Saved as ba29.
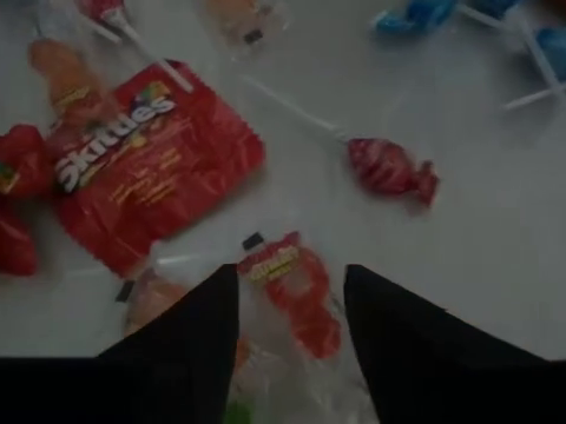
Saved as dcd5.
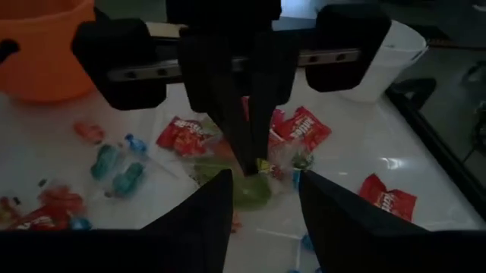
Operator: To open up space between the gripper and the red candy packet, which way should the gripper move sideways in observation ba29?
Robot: right
